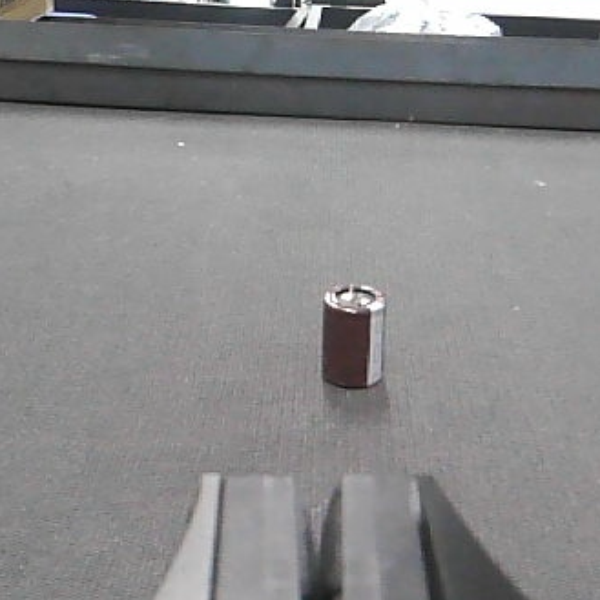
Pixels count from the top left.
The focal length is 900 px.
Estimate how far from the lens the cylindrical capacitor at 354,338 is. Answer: approx. 42.2 cm
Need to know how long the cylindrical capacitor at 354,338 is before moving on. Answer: approx. 4.9 cm
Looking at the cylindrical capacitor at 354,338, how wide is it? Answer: approx. 2.9 cm
